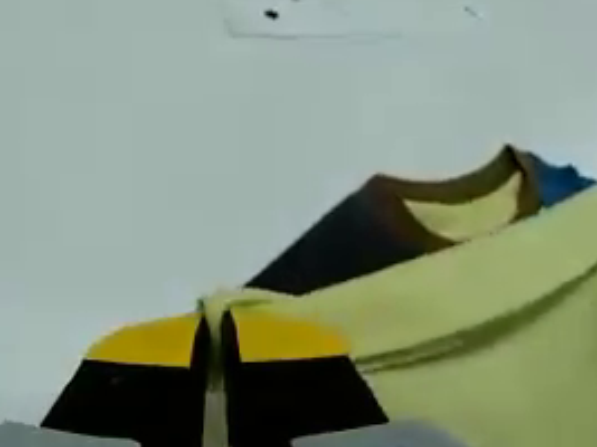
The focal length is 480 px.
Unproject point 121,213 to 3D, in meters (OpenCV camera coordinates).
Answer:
(-0.077, -0.003, 0.200)

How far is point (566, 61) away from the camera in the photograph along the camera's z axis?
1.428 feet

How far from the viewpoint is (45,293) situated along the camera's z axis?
172mm

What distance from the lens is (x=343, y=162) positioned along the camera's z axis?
0.26 metres

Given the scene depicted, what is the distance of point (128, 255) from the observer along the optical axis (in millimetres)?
193

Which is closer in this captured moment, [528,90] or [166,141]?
[166,141]

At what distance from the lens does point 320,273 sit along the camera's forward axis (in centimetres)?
21.6

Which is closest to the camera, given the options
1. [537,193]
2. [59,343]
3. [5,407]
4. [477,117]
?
[5,407]

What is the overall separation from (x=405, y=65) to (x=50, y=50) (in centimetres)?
24.1

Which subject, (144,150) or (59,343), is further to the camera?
(144,150)

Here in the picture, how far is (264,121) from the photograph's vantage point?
10.01 inches

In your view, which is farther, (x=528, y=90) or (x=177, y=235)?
(x=528, y=90)

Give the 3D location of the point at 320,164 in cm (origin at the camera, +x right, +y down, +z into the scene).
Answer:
(1.2, -3.1, 25.3)

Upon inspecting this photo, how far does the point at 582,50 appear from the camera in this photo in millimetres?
469

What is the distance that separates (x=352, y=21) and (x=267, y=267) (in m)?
0.21

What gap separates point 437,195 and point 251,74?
0.427 feet

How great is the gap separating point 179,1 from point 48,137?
142 millimetres

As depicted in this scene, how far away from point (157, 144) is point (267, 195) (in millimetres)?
60

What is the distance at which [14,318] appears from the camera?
162 millimetres

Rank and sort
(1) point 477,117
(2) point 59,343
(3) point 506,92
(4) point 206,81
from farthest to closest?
(3) point 506,92
(1) point 477,117
(4) point 206,81
(2) point 59,343

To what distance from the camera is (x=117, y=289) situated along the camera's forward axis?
0.605 feet

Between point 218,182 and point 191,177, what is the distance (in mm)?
13

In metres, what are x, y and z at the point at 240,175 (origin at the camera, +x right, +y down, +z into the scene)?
(-0.029, -0.024, 0.232)
